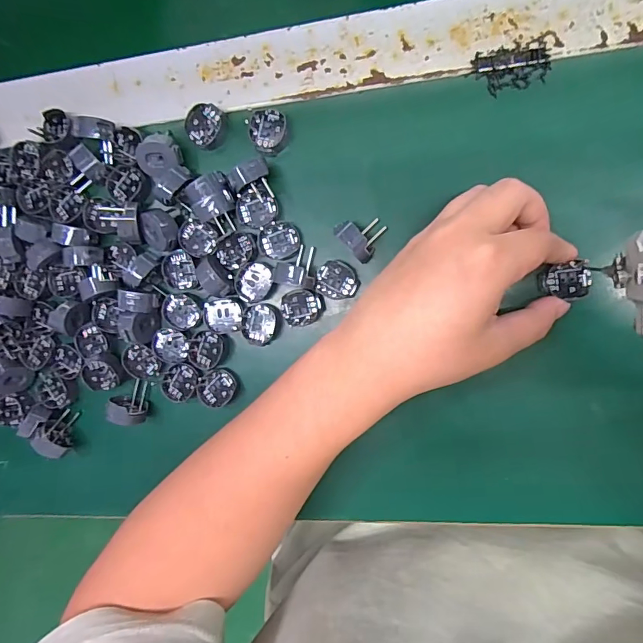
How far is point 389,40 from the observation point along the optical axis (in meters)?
0.288

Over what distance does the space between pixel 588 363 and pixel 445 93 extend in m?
0.196

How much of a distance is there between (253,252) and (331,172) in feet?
0.252

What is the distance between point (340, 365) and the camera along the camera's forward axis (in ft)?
0.794

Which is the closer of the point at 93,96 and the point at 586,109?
the point at 586,109

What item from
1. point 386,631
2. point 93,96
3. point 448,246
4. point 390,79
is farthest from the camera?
point 93,96

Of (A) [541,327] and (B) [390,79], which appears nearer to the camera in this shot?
(A) [541,327]

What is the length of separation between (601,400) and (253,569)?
0.247 metres

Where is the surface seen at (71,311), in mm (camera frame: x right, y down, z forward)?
(-183, -7, 324)

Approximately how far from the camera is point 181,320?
32.1 cm

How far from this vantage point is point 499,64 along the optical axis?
0.275 meters

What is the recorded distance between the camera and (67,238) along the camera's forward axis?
0.316m

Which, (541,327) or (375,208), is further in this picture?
(375,208)

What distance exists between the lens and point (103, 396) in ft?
1.101

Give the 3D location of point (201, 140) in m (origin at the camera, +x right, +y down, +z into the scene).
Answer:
(-0.082, -0.125, 0.304)

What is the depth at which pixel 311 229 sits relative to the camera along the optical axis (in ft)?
1.019

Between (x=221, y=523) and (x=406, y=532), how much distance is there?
0.156 metres

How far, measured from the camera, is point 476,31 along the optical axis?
27.8 cm

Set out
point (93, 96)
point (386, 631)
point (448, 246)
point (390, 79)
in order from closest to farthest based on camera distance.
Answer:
point (448, 246), point (386, 631), point (390, 79), point (93, 96)

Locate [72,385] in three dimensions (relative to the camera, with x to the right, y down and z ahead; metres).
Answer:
(-0.194, 0.049, 0.345)

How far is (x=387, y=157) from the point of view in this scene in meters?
0.295

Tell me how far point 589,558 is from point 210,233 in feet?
1.190
